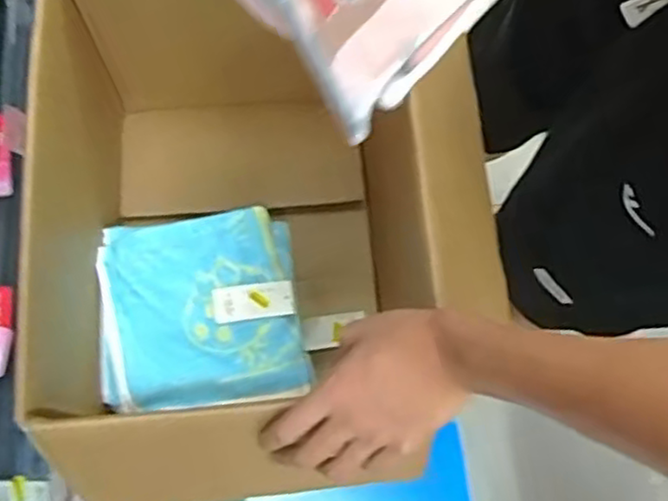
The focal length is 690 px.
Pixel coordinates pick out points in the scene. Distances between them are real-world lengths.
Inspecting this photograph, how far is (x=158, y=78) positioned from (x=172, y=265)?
281 millimetres

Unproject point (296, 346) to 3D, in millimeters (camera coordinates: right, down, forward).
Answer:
(-38, 96, 692)

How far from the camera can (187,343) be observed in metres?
0.689

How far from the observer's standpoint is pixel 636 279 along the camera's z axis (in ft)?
1.889

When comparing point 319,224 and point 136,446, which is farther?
point 319,224

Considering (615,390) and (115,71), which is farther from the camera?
(115,71)

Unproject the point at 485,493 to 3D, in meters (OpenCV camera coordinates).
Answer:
(0.281, 0.451, 1.308)

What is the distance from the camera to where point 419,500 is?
794mm

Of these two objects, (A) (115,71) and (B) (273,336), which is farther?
(A) (115,71)

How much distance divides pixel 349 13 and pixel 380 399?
0.251 m

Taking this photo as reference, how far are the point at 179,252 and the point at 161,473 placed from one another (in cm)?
23.4

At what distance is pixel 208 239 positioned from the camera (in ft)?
2.338

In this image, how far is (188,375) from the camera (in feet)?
2.205

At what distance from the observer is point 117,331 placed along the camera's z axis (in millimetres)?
707

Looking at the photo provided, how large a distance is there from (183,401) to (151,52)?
0.424 meters

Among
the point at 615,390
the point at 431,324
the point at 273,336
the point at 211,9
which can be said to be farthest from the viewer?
the point at 211,9

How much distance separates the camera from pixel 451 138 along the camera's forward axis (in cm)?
66.5

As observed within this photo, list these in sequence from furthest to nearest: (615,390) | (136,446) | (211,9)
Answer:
(211,9) > (136,446) > (615,390)

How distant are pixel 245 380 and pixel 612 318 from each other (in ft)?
1.162

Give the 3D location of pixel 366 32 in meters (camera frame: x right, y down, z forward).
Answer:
(0.017, -0.116, 0.368)

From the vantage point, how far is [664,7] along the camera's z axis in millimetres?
460

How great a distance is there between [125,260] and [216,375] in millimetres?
150

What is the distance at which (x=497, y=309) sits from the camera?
60.1cm
